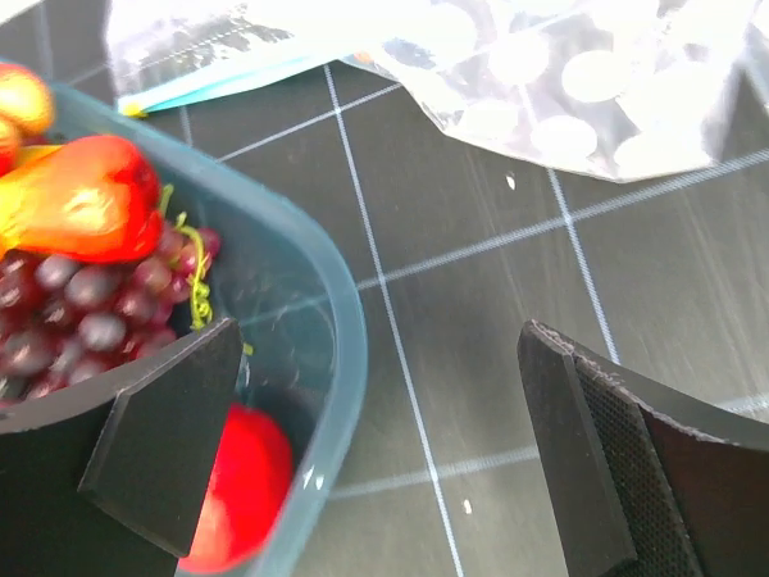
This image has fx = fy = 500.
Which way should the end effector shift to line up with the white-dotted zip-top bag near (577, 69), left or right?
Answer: Right.
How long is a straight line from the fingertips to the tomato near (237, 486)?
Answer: 12.4 centimeters.
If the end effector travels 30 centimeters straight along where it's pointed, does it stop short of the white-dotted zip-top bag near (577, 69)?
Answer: Nope.
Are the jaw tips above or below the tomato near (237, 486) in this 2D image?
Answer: Above.
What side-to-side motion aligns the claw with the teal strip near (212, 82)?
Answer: 10.9 centimeters left.
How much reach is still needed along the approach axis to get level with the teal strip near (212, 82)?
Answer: 21.3 centimeters.
